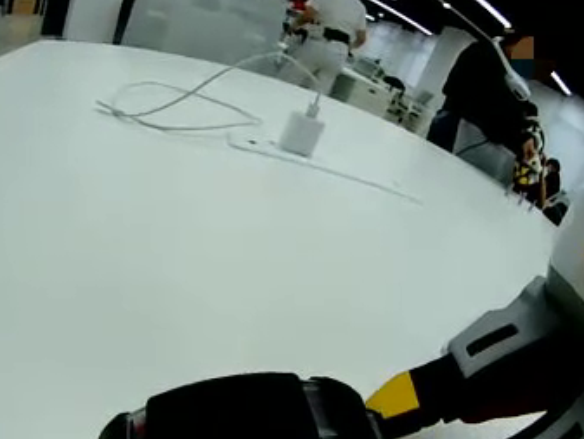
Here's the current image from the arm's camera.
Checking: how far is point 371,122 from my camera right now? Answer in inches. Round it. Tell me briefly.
In this image, the depth of point 371,122 is roughly 39in.
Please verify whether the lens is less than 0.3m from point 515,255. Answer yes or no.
No
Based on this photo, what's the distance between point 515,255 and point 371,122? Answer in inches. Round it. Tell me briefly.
Point 515,255 and point 371,122 sit about 22in from each other.
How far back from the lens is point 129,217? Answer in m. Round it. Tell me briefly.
Point 129,217 sits 0.24m from the camera.
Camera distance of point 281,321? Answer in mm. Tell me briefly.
Measured from the camera, point 281,321 is 218mm away.
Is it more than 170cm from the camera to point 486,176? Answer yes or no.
No
